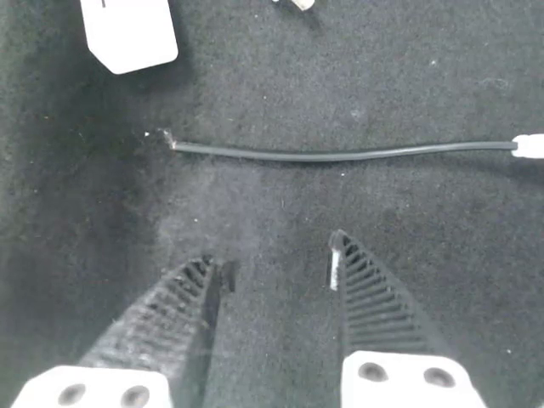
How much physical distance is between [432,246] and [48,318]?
164 millimetres

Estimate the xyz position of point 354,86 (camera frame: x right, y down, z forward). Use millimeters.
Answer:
(36, -46, 159)

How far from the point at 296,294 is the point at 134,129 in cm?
9.7

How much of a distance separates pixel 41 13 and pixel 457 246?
0.200 meters

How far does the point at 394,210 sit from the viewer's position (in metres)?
0.157

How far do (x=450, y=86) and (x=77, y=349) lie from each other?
0.190 meters

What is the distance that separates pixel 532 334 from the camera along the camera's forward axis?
151 millimetres

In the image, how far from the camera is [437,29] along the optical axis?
15.7cm

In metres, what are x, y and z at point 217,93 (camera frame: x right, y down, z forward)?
(-0.021, -0.045, 0.163)

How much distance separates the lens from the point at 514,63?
0.154 metres

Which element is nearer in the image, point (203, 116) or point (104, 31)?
point (104, 31)

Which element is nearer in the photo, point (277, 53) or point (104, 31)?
point (104, 31)

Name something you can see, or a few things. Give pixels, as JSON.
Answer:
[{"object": "single cord", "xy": [340, 155]}]

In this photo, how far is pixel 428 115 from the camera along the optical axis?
0.513 ft

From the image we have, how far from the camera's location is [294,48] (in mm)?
161

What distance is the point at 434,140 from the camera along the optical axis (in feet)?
0.513

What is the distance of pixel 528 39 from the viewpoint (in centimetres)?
15.4
